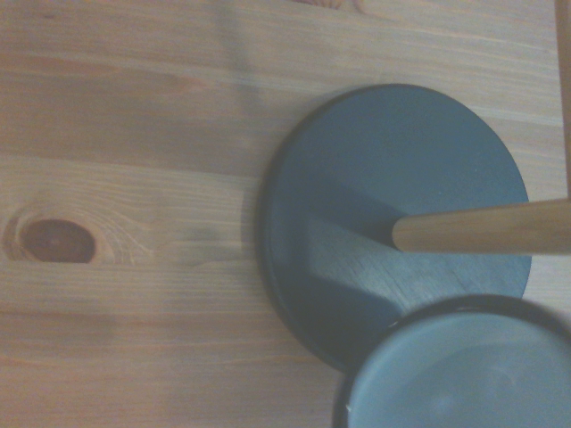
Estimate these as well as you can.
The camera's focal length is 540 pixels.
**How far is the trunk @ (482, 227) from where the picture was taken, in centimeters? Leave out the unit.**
18.6

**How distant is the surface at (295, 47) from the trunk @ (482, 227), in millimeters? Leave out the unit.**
146

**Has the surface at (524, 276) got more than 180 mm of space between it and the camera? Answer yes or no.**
yes

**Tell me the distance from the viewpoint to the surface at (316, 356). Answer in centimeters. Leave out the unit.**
27.3

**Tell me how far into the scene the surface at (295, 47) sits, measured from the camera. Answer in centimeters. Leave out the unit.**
28.1

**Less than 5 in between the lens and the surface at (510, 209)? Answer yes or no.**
no

